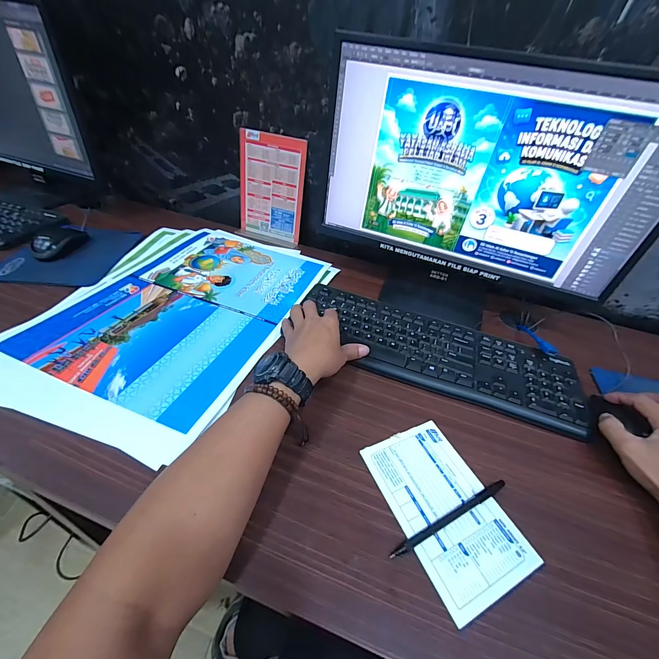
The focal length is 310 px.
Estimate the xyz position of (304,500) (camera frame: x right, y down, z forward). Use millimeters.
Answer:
(-25, 173, 314)

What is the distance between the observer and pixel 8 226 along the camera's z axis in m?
0.622

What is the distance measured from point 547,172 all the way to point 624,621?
50.2 centimetres

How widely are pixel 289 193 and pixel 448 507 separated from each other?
640 millimetres

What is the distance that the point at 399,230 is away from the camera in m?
0.557

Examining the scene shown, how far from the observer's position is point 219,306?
52.8cm

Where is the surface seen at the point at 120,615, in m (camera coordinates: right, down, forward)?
(-0.130, 0.177, 0.193)

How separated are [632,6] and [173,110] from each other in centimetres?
78.2

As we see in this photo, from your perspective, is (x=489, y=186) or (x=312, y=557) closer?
(x=312, y=557)

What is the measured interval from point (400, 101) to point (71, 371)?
582 millimetres

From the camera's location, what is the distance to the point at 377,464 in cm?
34.8

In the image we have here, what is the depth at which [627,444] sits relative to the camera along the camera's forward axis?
35.2 cm

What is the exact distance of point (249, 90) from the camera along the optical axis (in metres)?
0.604

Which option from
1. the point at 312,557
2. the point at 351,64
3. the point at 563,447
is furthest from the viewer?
the point at 351,64

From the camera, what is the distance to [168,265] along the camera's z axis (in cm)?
60.1

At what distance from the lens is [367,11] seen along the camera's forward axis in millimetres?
484

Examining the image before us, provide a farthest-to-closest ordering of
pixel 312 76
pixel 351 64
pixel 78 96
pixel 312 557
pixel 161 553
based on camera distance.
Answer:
pixel 78 96 → pixel 312 76 → pixel 351 64 → pixel 312 557 → pixel 161 553

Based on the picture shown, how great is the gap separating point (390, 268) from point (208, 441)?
524mm

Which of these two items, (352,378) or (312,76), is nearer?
(352,378)

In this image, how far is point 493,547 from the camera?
29.8cm

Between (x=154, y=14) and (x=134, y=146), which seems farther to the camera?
(x=134, y=146)

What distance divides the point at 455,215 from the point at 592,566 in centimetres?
46.6

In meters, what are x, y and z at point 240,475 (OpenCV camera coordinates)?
(-0.077, 0.125, 0.268)
